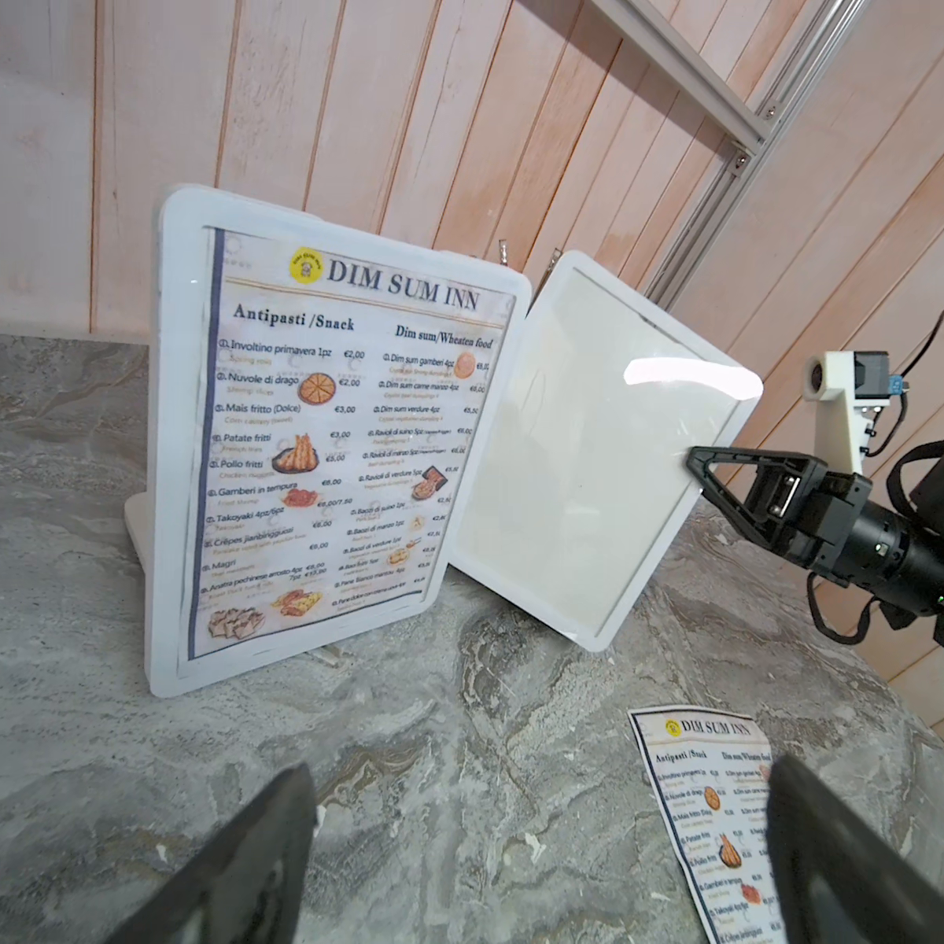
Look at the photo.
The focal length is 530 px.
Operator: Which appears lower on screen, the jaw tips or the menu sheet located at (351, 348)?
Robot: The jaw tips.
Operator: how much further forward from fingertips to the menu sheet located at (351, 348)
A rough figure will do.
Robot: 17 cm.
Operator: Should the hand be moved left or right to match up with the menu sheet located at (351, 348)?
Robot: Left.
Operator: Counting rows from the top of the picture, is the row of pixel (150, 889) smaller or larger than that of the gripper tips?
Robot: Larger.
